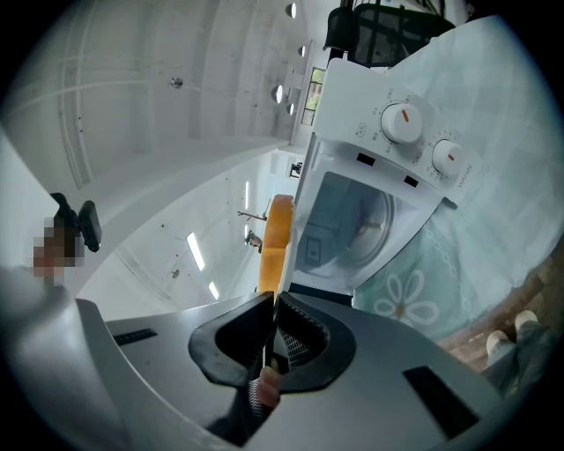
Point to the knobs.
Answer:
(401,123)

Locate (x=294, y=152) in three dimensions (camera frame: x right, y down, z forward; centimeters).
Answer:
(52.2, -265.4, 441.0)

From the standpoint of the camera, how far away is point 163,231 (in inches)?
90.95

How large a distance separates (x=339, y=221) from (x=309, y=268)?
23.1 centimetres

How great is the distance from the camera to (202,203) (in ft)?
10.744

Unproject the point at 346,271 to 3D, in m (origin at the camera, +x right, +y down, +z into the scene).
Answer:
(0.191, 0.131, 0.348)

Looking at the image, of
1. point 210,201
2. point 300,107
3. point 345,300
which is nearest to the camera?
point 345,300

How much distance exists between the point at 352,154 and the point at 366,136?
39 millimetres

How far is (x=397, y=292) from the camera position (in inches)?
7.89

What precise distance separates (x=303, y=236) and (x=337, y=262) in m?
0.159

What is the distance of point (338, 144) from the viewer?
0.442ft

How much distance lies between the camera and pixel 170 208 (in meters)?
2.367

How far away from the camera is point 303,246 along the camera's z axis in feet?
1.536

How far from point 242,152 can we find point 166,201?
5.353 feet

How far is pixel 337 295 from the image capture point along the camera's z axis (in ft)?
1.092

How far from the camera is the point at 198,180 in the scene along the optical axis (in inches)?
55.16

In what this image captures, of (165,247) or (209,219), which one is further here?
(209,219)

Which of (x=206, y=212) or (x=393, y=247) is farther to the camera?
(x=206, y=212)
